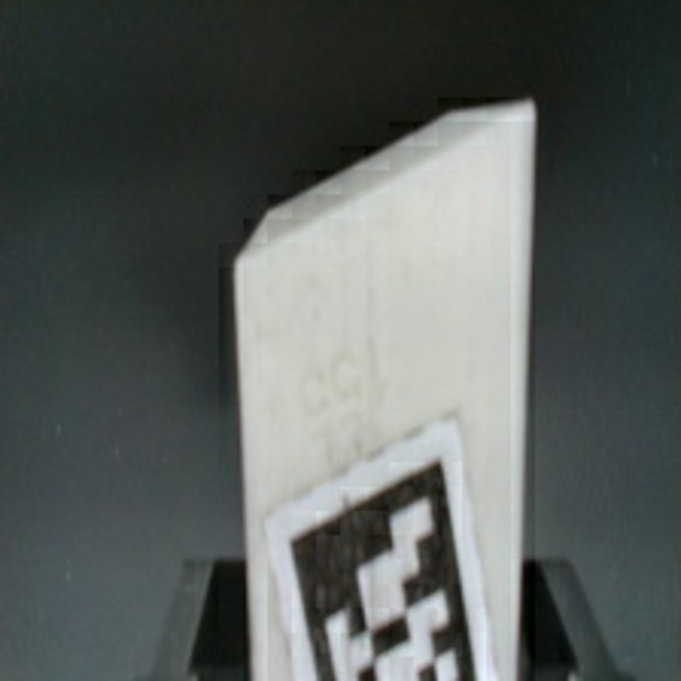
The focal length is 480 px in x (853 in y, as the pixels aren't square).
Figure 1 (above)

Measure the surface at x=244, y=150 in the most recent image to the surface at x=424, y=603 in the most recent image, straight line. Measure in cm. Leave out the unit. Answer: 6.0
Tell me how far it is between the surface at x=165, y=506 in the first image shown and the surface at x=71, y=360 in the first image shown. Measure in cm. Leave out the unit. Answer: 2.5
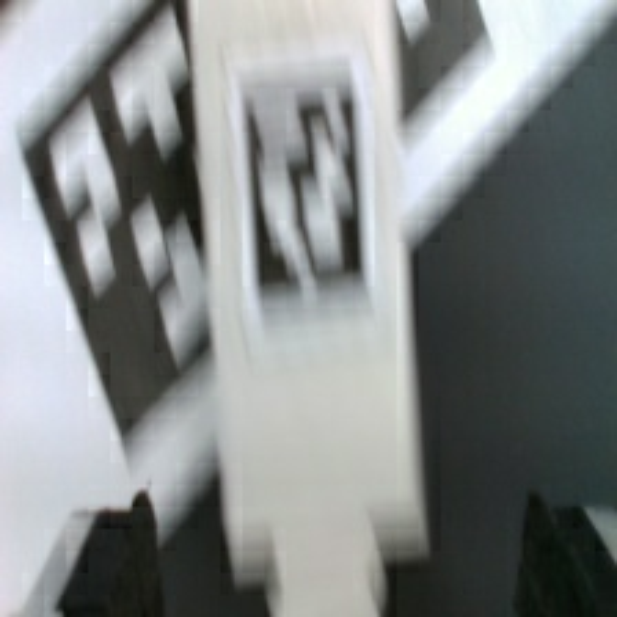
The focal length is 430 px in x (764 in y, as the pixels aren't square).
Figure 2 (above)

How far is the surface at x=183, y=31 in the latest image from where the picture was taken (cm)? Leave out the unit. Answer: 10.8
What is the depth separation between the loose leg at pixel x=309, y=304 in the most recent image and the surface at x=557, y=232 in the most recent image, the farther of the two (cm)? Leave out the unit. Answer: 3.3
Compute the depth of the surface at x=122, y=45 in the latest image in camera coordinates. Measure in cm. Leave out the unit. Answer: 10.7
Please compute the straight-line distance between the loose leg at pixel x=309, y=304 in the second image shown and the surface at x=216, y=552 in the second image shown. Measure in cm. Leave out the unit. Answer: 5.6
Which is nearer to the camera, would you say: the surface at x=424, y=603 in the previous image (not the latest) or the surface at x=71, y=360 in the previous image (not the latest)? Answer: surface at x=424, y=603 in the previous image (not the latest)
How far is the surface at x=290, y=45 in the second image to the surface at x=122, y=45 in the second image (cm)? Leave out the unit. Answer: 5.5
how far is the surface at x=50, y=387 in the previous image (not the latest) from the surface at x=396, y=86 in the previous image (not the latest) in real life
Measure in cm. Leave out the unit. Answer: 7.8
